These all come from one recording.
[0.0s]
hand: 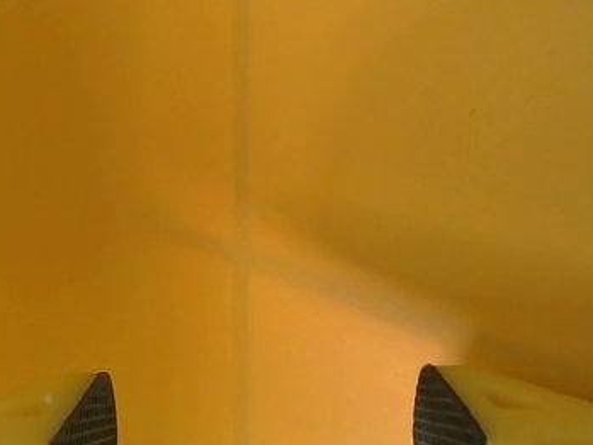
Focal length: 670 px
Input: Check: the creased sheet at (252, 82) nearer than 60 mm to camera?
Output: No.
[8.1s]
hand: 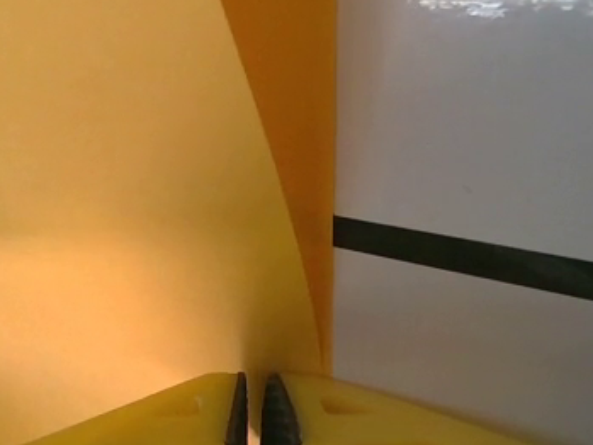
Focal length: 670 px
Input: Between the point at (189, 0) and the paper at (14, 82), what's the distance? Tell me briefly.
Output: About 32 mm.
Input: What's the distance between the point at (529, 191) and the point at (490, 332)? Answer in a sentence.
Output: That's roughly 17 mm.
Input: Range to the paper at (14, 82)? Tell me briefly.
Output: About 86 mm from the camera.
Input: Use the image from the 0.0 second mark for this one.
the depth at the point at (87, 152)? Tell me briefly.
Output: Estimated at 141 mm.
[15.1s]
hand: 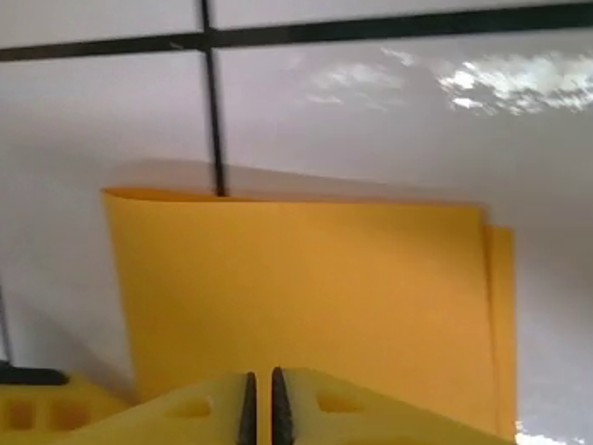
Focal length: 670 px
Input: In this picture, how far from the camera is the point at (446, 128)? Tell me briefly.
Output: 108 mm.
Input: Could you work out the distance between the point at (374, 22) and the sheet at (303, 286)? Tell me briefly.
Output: Straight line: 53 mm.
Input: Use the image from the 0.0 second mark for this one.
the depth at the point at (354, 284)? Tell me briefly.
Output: Roughly 110 mm from the viewpoint.
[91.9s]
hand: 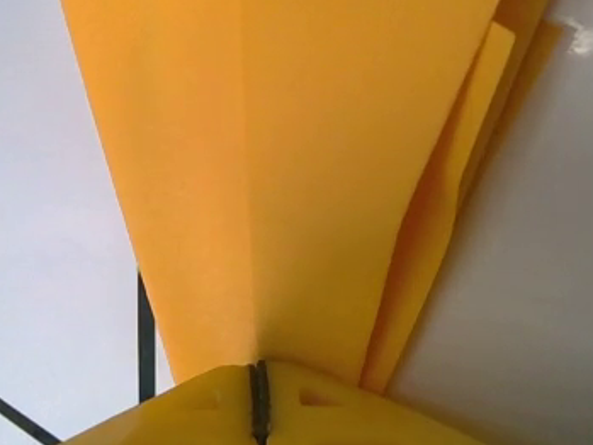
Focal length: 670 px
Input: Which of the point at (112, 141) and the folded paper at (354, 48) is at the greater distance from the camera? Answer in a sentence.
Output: The point at (112, 141) is farther.
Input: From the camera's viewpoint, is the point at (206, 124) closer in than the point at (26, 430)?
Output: Yes.
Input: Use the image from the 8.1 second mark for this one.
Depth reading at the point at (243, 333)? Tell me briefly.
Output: Roughly 91 mm from the viewpoint.
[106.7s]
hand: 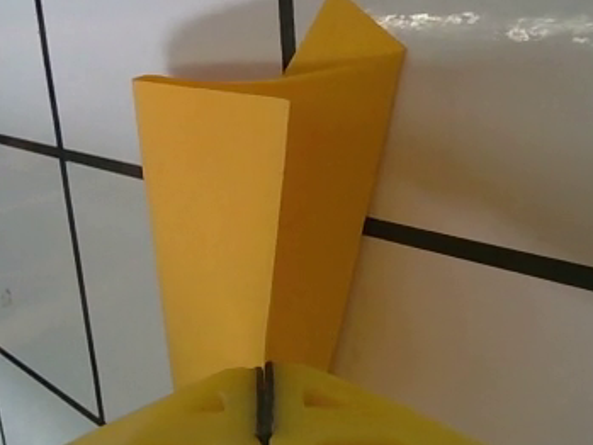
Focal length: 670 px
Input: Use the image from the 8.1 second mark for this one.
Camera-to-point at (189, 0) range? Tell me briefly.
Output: 69 mm.
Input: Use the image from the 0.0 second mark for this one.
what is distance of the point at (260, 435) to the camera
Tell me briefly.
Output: 134 mm.
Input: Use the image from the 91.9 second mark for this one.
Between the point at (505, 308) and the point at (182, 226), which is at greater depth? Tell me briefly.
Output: the point at (182, 226)
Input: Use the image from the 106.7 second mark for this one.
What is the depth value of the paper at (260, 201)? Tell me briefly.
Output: About 120 mm.
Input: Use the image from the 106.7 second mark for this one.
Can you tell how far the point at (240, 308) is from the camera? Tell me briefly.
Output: Roughly 134 mm from the viewpoint.
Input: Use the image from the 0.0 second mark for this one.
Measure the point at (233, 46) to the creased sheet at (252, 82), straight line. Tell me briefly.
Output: Best guess: 8 mm.
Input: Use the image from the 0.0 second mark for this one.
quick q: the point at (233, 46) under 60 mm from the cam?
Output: No.
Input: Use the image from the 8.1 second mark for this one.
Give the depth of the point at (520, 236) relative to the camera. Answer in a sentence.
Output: It's 69 mm away.
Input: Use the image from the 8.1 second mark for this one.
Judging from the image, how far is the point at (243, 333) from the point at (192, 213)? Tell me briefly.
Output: 18 mm
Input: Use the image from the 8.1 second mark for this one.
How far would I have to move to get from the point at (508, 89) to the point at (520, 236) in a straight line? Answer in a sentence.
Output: I get 15 mm.
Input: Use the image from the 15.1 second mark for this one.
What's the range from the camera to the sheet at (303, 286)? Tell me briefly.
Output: Roughly 133 mm from the viewpoint.
